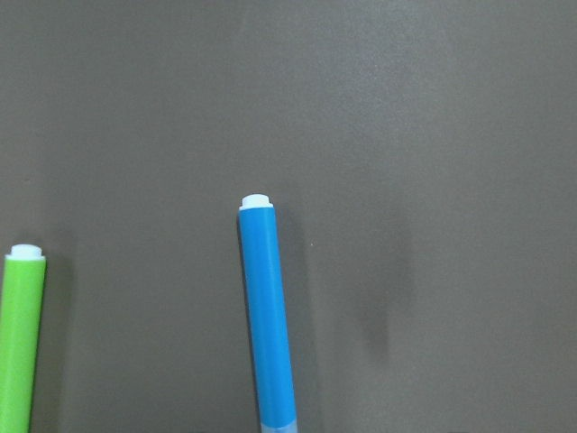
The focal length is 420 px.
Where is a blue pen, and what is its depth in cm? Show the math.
Pixel: (257, 220)
Opposite edges: (249, 316), (284, 312)
Size in the image = sqrt((284 - 249)^2 + (316 - 312)^2) = 35 px
Actual size: about 1.5 cm
Distance = focal length * actual size / size in the image = 420 * 1.5 / 35 = 18.0 cm
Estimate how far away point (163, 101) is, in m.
0.189
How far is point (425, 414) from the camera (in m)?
0.184
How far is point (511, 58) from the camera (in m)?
0.192
